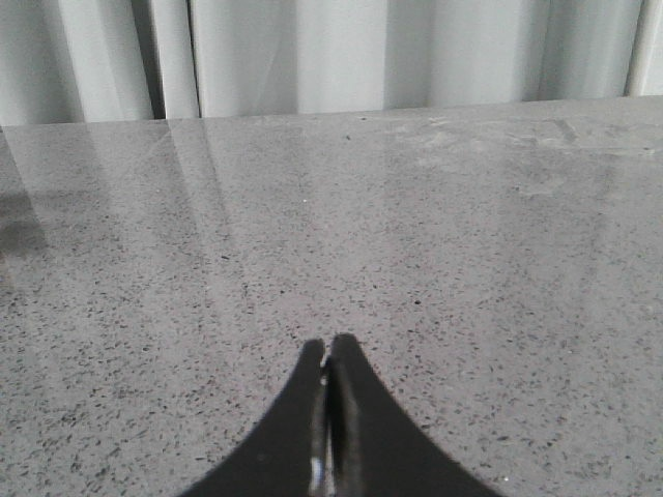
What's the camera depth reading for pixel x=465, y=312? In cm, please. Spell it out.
Twenty-six centimetres
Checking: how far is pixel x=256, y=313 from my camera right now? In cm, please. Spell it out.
Twenty-seven centimetres
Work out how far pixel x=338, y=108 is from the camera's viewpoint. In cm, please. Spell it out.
Sixty-five centimetres
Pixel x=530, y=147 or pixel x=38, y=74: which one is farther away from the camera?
Pixel x=38, y=74
